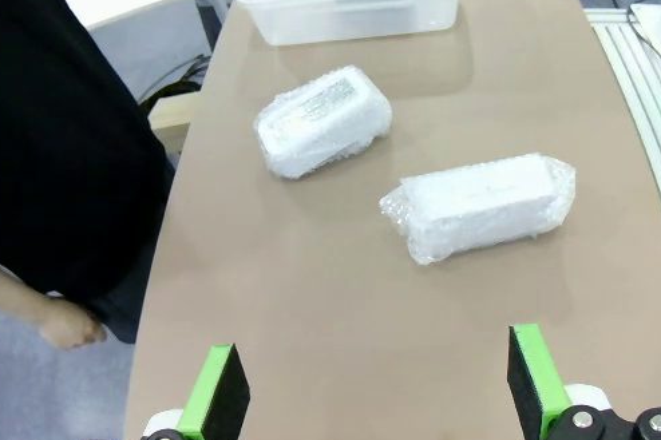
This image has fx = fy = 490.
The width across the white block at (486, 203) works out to 7.9 cm.
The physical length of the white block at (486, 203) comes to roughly 17.0 cm.
